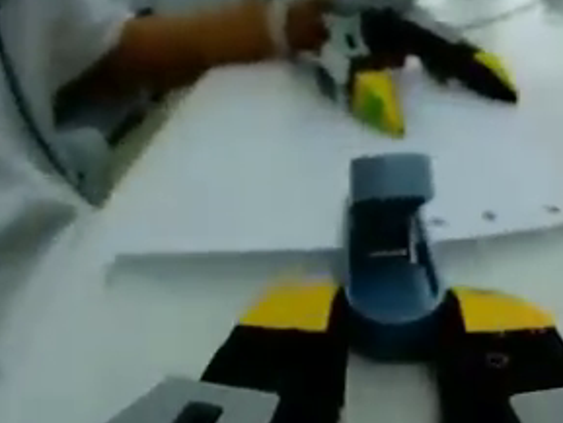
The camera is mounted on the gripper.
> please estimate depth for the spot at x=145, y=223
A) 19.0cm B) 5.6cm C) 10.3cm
A
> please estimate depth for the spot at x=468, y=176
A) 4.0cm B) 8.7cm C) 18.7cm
C
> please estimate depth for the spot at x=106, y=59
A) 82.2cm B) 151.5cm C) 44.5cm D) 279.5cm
C
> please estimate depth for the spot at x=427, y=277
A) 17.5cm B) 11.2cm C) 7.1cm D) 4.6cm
B
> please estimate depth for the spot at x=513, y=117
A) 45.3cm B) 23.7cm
B
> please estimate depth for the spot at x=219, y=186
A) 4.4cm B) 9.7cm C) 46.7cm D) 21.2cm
D
